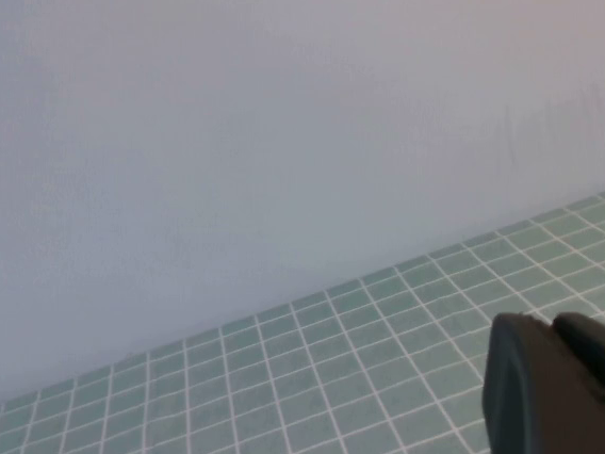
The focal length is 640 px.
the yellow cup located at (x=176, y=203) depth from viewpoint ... Can't see any yellow cup
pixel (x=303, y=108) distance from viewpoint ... 72.1 centimeters
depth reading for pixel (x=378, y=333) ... 70.6 centimeters
